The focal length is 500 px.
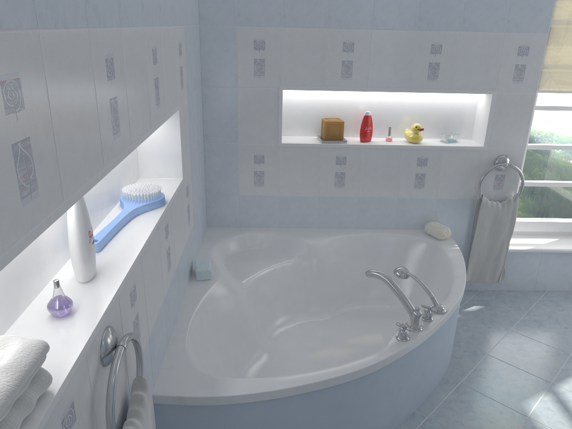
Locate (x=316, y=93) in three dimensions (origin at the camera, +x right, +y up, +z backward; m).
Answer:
(0.19, 0.76, -3.10)

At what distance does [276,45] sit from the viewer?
2.81m

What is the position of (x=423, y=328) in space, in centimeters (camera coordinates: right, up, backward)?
(60, -50, -218)

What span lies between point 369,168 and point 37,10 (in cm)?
241

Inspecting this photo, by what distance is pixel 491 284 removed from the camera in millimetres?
3400

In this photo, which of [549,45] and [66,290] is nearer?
[66,290]

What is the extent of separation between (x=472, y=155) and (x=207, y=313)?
188cm

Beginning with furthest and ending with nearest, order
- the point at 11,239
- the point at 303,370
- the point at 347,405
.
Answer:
1. the point at 303,370
2. the point at 347,405
3. the point at 11,239

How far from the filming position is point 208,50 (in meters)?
2.81

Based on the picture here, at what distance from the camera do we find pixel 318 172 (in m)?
3.09

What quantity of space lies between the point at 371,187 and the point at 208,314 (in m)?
1.35

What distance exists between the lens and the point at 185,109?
7.72 feet

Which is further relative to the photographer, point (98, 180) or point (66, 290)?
point (66, 290)

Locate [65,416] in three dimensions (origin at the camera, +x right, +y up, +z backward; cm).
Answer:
(-45, -41, -101)

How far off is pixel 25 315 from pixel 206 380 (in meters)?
0.80

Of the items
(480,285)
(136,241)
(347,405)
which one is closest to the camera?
(136,241)

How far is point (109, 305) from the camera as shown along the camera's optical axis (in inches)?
49.7

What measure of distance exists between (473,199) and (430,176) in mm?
335

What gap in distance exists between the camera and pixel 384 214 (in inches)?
126

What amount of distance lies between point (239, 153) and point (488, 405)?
75.4 inches

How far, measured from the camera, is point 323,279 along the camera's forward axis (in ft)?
9.94

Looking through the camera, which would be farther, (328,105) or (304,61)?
(328,105)

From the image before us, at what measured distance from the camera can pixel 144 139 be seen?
62.6 inches
